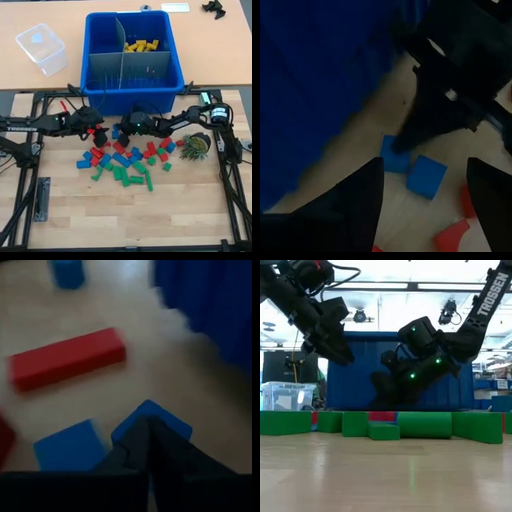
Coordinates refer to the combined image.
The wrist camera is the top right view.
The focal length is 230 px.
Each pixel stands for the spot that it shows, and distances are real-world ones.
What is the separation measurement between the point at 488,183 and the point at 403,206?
156 millimetres

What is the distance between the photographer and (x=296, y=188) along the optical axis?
0.239 m

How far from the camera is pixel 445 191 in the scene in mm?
228

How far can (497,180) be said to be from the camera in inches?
3.00

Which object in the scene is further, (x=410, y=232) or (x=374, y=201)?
(x=410, y=232)

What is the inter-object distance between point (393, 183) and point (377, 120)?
0.078 m

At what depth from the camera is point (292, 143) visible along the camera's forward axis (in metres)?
0.184

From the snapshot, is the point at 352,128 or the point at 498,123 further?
the point at 352,128

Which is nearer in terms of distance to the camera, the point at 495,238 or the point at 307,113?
the point at 495,238

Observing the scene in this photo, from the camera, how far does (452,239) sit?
8.07 inches

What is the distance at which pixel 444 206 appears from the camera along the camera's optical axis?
0.220 meters

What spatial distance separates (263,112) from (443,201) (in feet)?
0.576

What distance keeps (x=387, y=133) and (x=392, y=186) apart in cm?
6.2

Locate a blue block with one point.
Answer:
(426,177)

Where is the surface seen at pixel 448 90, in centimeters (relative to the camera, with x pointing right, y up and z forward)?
(5.3, 3.0, 19.0)

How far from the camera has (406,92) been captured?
11.49 inches

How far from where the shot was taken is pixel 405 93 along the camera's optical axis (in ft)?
0.954

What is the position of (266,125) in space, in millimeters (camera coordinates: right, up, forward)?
(-75, 0, 150)
